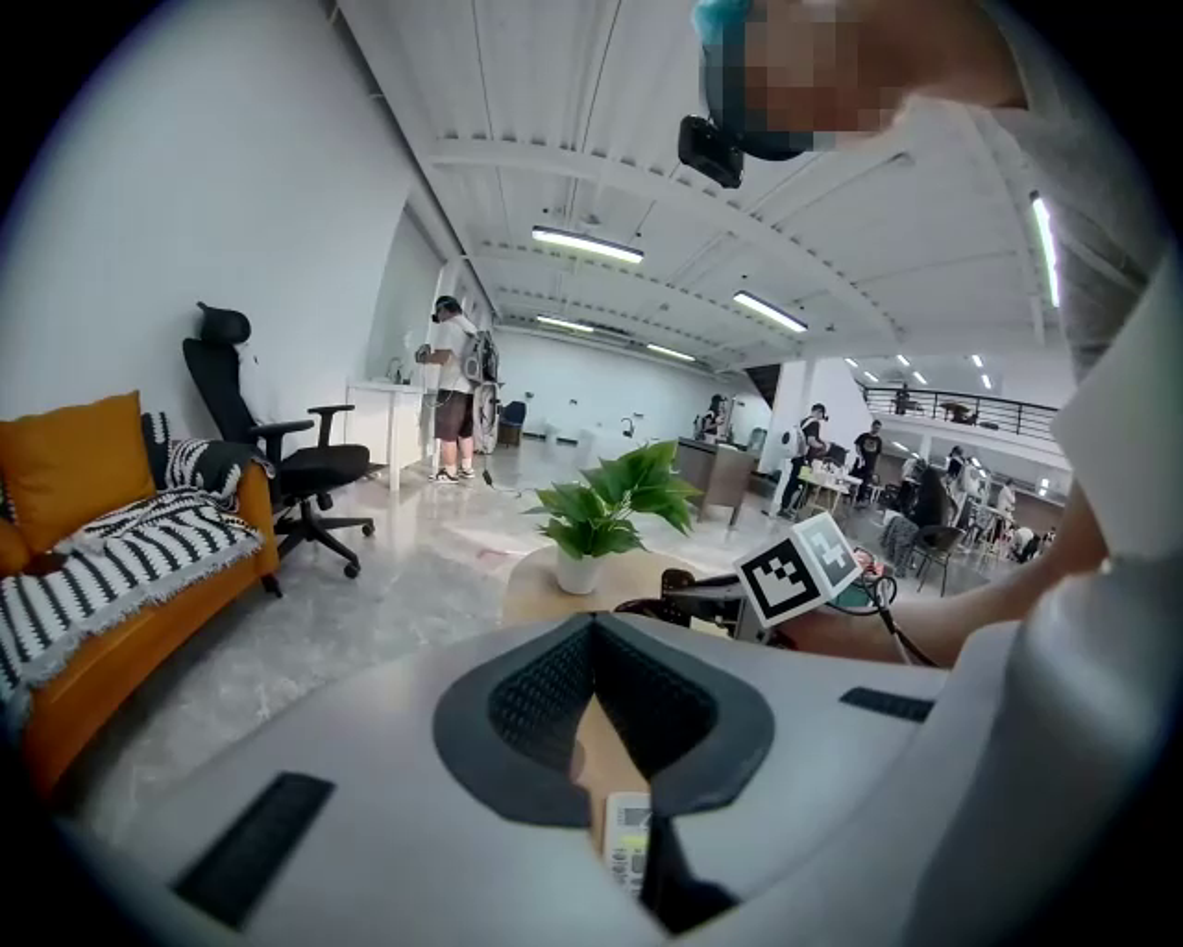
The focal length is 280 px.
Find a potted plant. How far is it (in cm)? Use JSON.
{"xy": [588, 524], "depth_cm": 46.0}
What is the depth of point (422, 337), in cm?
295.7
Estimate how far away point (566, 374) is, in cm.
499.7
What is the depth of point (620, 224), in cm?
236.3
